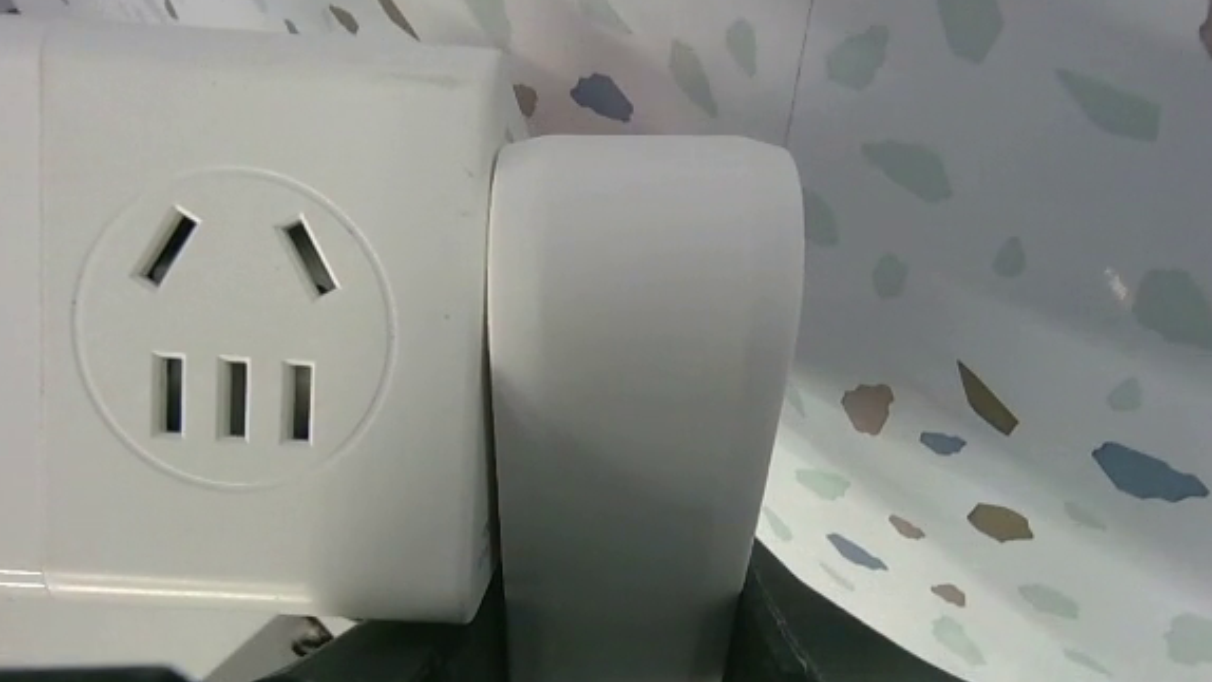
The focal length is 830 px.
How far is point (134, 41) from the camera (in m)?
0.077
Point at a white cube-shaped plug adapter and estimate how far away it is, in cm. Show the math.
Location: (212, 277)
Edge pixels: (193, 599), (228, 32)
Span in pixels = √((228 - 193)² + (599 - 32)²) = 568 px
Actual span ≈ 5.6 cm
Depth = focal length × actual span / span in pixels = 830 × 5.6 / 568 = 8.2 cm
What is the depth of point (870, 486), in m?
0.217
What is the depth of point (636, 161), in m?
0.081
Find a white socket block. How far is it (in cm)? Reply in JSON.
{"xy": [647, 256], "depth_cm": 7.9}
